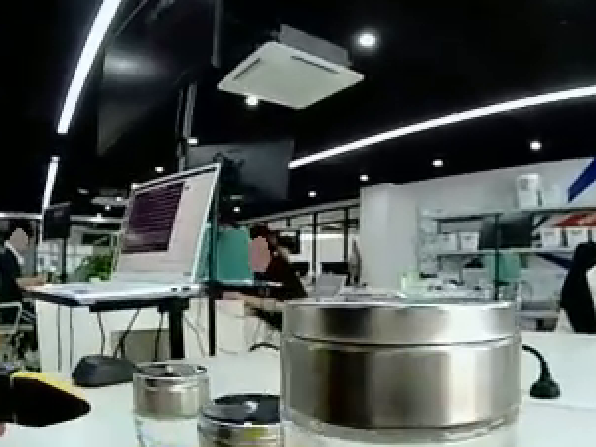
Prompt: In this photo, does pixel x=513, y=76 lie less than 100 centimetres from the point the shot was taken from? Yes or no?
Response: No.

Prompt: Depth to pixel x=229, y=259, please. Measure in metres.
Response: 1.982 metres.

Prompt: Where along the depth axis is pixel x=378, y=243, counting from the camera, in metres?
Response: 5.703 metres.

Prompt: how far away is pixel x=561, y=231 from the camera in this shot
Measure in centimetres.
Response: 438.1 centimetres.

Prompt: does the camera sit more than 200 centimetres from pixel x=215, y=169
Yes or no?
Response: No.

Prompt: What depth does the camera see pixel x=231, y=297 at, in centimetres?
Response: 234.0 centimetres.

